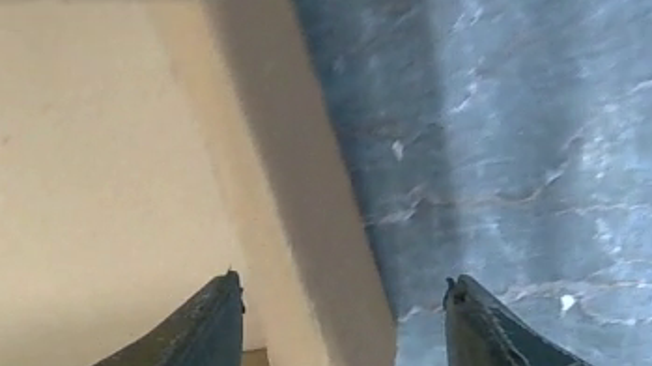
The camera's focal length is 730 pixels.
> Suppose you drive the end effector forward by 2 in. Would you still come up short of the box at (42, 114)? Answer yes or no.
Yes
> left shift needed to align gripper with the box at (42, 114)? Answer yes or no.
Yes
